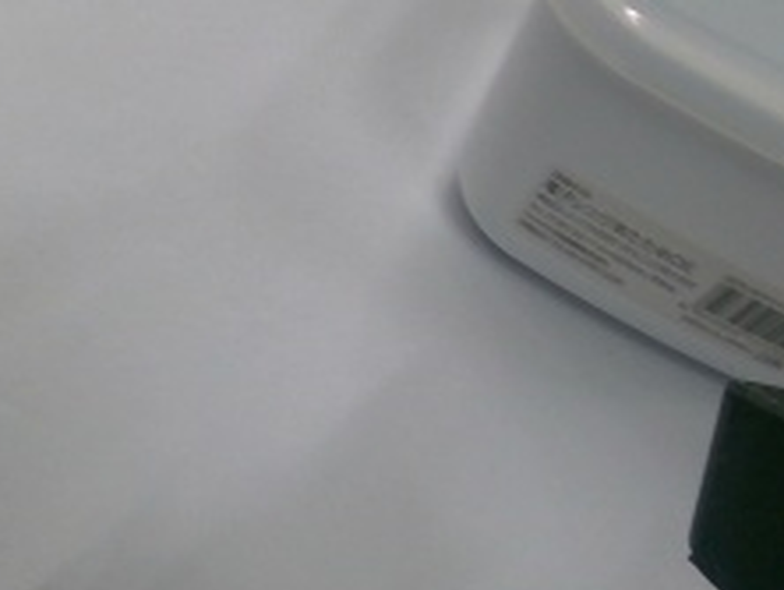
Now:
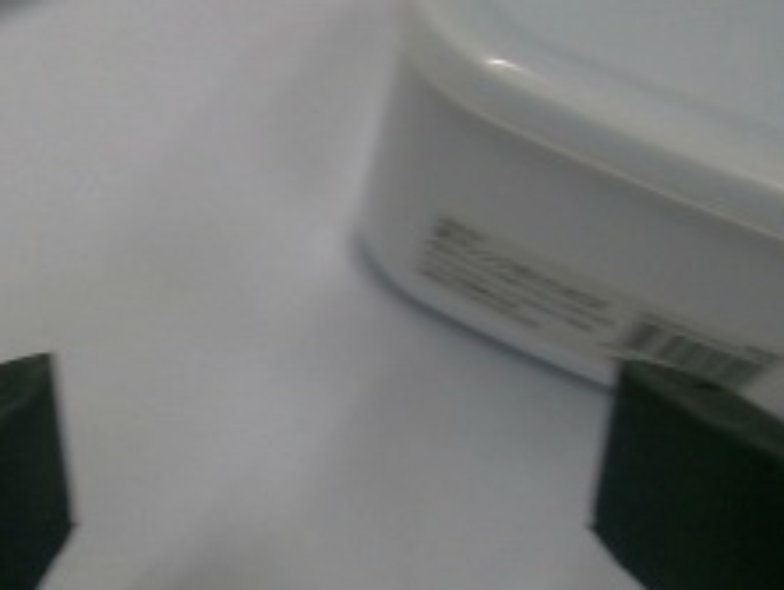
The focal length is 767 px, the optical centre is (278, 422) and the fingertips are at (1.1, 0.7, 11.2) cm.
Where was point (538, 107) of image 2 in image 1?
[671, 68]
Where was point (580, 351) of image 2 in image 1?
[658, 310]
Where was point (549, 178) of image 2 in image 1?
[666, 140]
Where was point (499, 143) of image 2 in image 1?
[625, 100]
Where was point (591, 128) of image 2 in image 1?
[718, 94]
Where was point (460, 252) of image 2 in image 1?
[564, 206]
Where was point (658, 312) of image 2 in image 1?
[741, 276]
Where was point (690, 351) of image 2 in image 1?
[762, 316]
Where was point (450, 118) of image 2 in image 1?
[581, 68]
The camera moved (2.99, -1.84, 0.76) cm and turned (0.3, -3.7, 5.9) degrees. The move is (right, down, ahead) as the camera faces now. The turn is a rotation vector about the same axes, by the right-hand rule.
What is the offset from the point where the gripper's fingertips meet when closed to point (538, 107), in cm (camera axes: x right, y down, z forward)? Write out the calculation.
In image 1: (671, 68)
Lens distortion: small
Corrected for the turn = (671, 68) rotated by (-0.3, 3.7, -5.9) degrees = (694, 18)
Disparity in x = 694 - 538 = 156 px
Pixels from centre = 694 - 278 = 416 px
Depth = (focal length * move right - pixels from centre * move ahead) / disparity = (767 * 2.99 - 416 * 0.76) / 156 = (2293.33 - 316.16) / 156 = 1977.17 / 156 = 12.7 cm
Right of the camera = (x - centre x) * depth / focal length = (538 - 278) * 12.7 / 767 = 4.3 cm
Down from the camera = (y - centre y) * depth / focal length = (107 - 422) * 12.7 / 767 = -5.2 cm
Offset = (right, down, depth) - fingertips = (4.3, -5.2, 12.7) - (1.1, 0.7, 11.2) = (3.2, -5.9, 1.5) cm
Between the fingers? no
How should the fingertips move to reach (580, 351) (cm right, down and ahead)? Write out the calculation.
In image 1: (658, 310)
Lens distortion: small
Corrected for the turn = (658, 310) rotated by (-0.3, 3.7, -5.9) degrees = (707, 268)
Disparity in x = 707 - 580 = 127 px
Pixels from centre = 707 - 278 = 429 px
Depth = (focal length * move right - pixels from centre * move ahead) / disparity = (767 * 2.99 - 429 * 0.76) / 127 = (2293.33 - 326.04) / 127 = 1967.29 / 127 = 15.5 cm
Right of the camera = (x - centre x) * depth / focal length = (580 - 278) * 15.5 / 767 = 6.1 cm
Down from the camera = (y - centre y) * depth / focal length = (351 - 422) * 15.5 / 767 = -1.4 cm
Offset = (right, down, depth) - fingertips = (6.1, -1.4, 15.5) - (1.1, 0.7, 11.2) = (5.0, -2.1, 4.3) cm
Between the fingers? no
